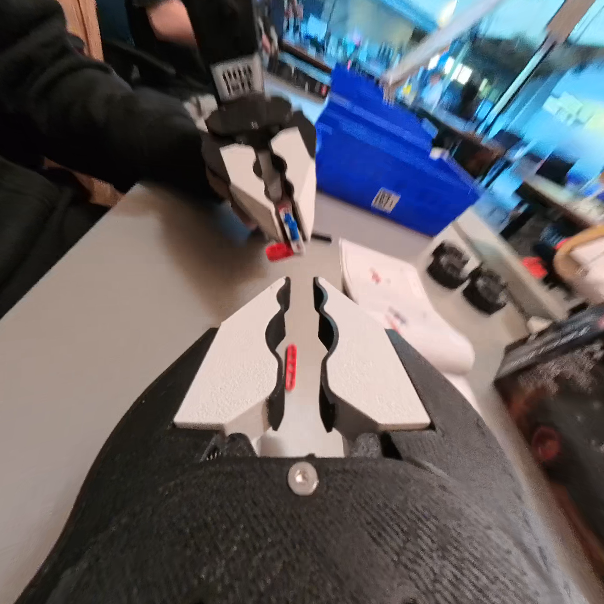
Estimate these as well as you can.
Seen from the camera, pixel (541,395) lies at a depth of 23.8 cm.
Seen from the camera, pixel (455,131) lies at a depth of 295.1 cm.
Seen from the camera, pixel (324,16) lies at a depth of 434.4 cm.
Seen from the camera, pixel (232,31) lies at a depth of 17.6 cm.
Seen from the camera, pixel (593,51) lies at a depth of 414.2 cm.
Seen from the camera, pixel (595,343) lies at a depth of 21.2 cm.
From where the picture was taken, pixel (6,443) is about 12.1 cm away.
